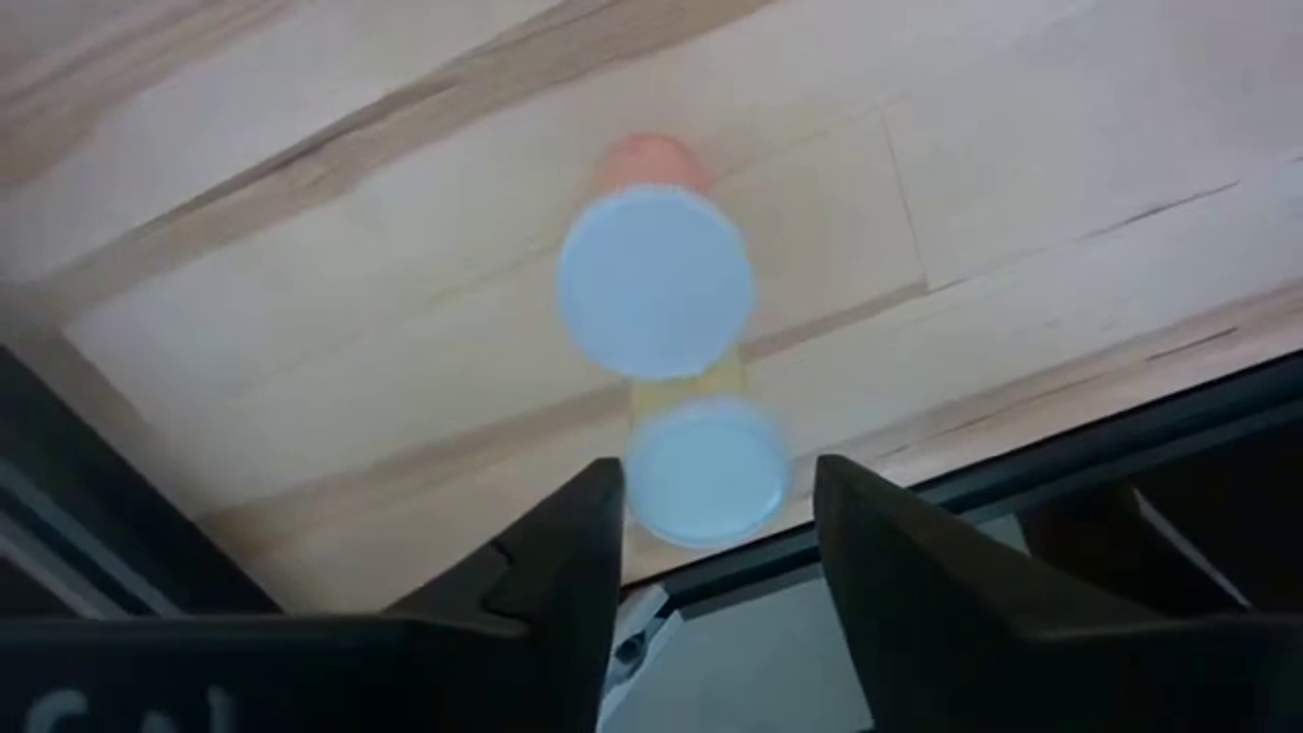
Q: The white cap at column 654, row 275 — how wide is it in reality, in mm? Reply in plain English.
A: The breadth of the white cap at column 654, row 275 is about 24 mm.
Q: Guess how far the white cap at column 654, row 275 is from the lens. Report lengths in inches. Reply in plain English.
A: The distance from the camera to the white cap at column 654, row 275 is 3.2 in.
